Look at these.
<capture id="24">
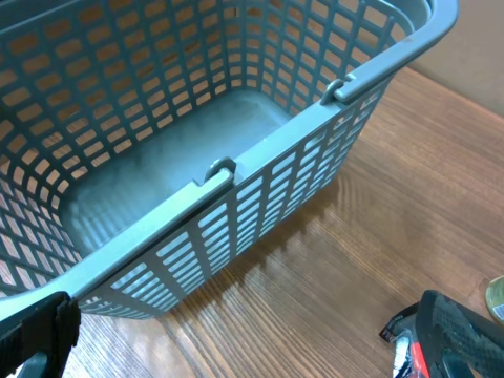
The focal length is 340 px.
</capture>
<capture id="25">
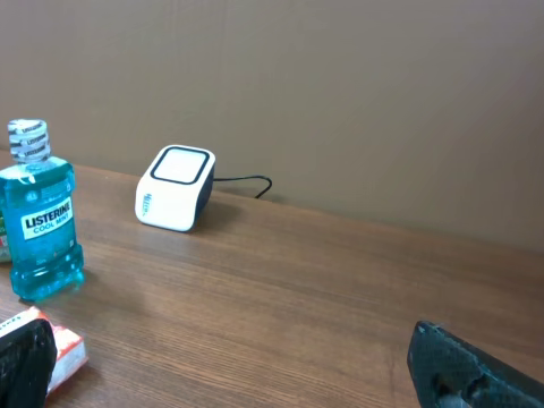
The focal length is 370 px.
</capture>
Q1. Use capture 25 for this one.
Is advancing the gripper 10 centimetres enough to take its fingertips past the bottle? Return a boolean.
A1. False

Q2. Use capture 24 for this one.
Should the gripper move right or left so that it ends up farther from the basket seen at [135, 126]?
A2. Right.

